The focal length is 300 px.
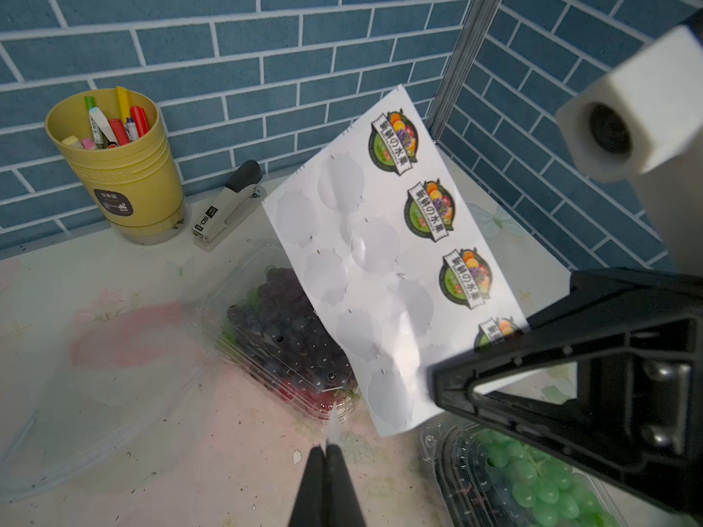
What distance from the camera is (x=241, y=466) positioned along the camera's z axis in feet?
0.963

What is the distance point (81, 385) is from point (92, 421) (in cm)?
4.2

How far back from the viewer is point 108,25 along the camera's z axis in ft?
1.040

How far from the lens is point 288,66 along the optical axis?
46.3cm

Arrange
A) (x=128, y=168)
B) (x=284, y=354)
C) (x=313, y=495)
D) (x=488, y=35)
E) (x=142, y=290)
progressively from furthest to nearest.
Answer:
(x=488, y=35) → (x=142, y=290) → (x=128, y=168) → (x=284, y=354) → (x=313, y=495)

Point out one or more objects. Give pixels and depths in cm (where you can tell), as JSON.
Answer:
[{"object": "white sticker sheet", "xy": [386, 273], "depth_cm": 13.9}, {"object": "stapler", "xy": [228, 206], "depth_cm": 43.4}, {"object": "loose clear plastic lid", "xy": [95, 402]}]

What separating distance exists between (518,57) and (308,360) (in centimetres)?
62.4

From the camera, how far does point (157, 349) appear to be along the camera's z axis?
338 millimetres

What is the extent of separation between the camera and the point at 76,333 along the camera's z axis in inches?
12.82

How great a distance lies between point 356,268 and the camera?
14.1cm

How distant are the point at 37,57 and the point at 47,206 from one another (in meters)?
0.182

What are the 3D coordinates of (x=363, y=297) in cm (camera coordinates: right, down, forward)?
(0.5, 1.6, 14.1)

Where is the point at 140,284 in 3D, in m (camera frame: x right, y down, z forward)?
(-0.289, 0.027, 0.378)

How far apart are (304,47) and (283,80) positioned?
0.052 meters

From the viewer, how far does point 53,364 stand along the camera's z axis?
0.302 metres

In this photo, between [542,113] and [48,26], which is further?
[542,113]

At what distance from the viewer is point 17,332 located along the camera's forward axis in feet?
1.019

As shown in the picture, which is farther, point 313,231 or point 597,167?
point 313,231
